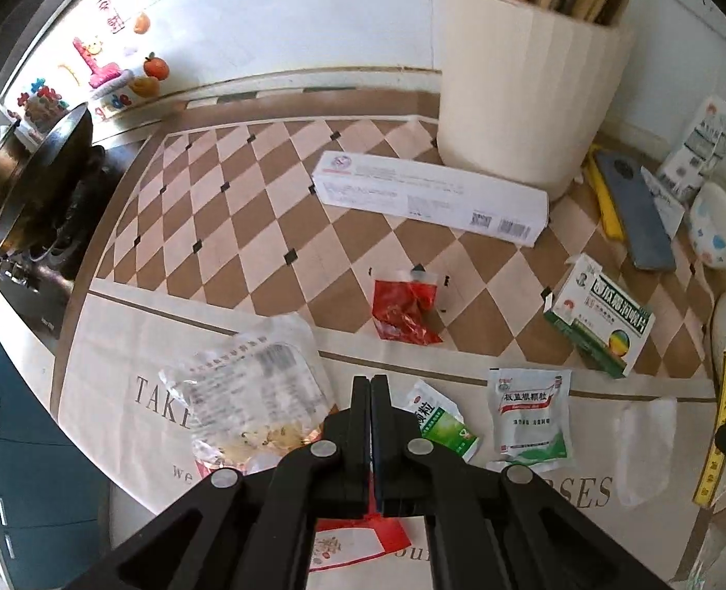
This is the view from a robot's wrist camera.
How far is the green medicine box at 600,314 from me, looking through this camera? Measure in cm. No need to be exact. 23 cm
Does the white sachet at 530,416 or the cream utensil holder at 525,104 sit farther from the camera? the white sachet
What's the distance to the long white carton at 431,197 from the camera position? Measure in cm. No need to be exact. 29 cm
What depth would a depth sensor at the camera report for the red wrapper at 403,309? Measure in cm. No need to be exact. 27 cm
Camera distance of point 133,335? Measure in cm. No need to be exact. 32 cm
Along the camera's viewing axis, how much farther is point 156,260 than point 556,235? Measure in cm. No need to be exact. 5 cm
Compared with point 397,484, is point 580,192 closer to the camera? Reply YES or NO. NO
the depth at point 496,296? Measure in cm. No need to be exact. 28 cm
